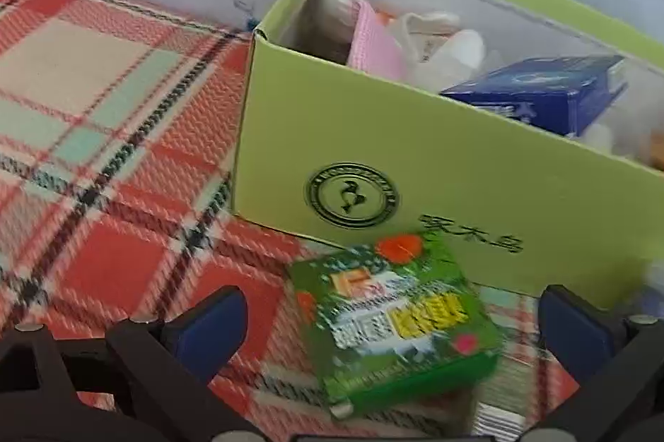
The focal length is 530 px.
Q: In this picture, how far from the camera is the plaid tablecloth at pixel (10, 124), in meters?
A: about 0.204 m
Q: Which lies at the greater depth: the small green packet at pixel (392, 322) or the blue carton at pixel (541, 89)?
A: the blue carton
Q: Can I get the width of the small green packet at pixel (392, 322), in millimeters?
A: about 62 mm
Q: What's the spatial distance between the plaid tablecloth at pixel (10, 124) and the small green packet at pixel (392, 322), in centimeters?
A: about 20.0 cm
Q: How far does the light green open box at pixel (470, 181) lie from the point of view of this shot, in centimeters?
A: about 18.9 cm
